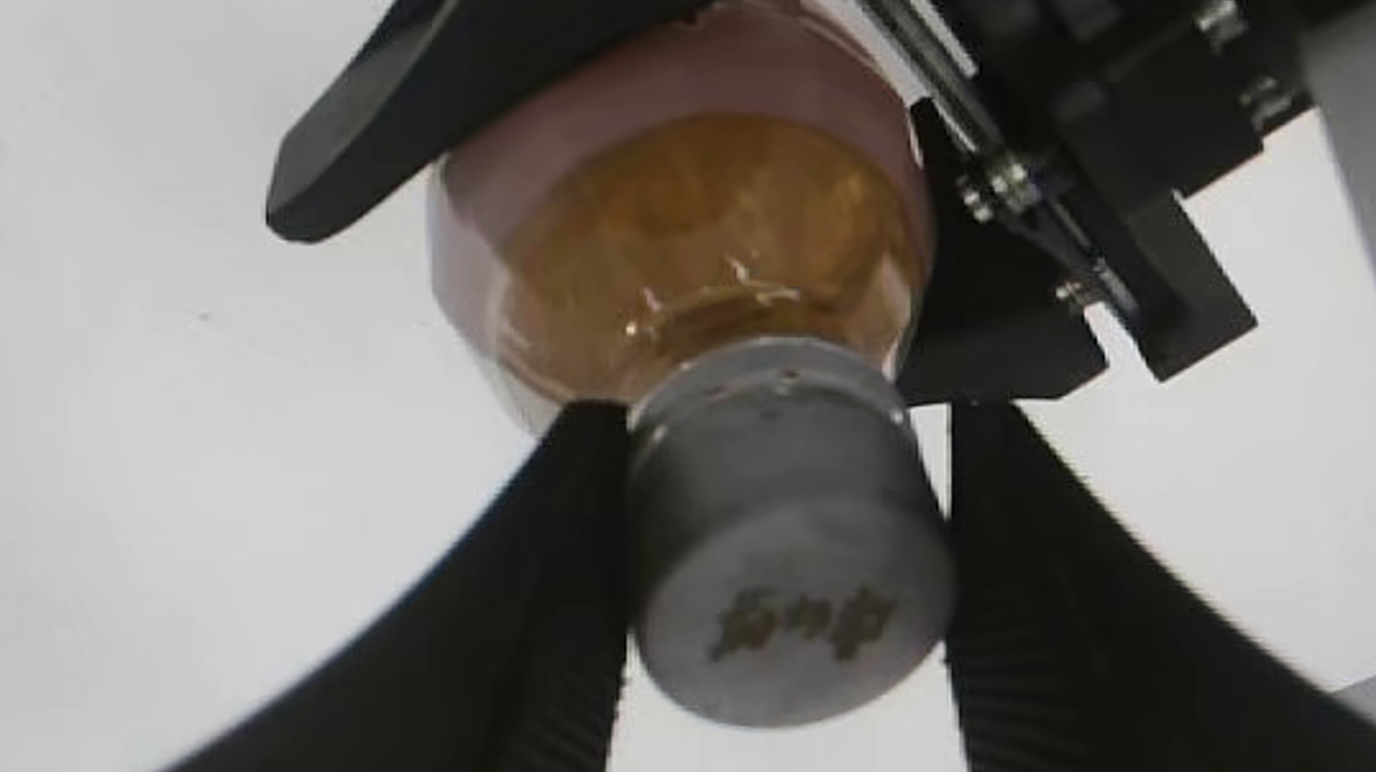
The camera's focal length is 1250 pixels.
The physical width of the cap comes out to 0.03 m.
